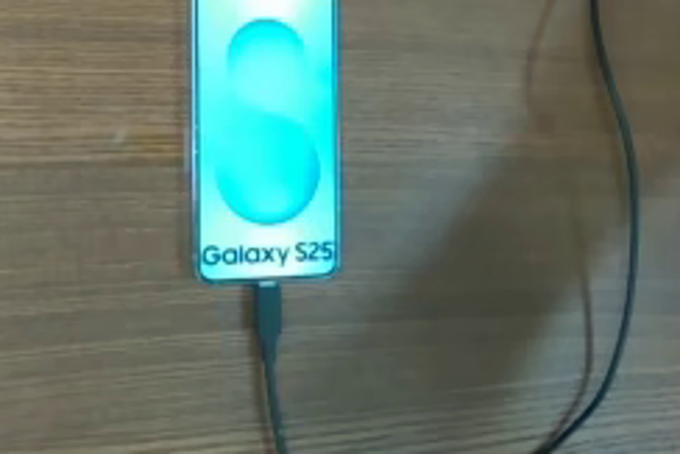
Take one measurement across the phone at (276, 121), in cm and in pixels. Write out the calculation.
Actual span ≈ 6.9 cm
Opposite edges: (193, 121), (335, 121)
Span in pixels = 335 - 193 = 142 px
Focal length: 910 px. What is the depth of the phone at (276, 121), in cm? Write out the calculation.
Depth = focal length × actual span / span in pixels = 910 × 6.9 / 142 = 44.2 cm
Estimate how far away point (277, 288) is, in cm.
42.3
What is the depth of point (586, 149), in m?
0.493
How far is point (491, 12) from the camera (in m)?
0.474
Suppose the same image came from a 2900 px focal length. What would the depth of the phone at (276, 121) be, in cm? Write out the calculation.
Depth = focal length × actual span / span in pixels = 2900 × 6.9 / 142 = 140.9 cm
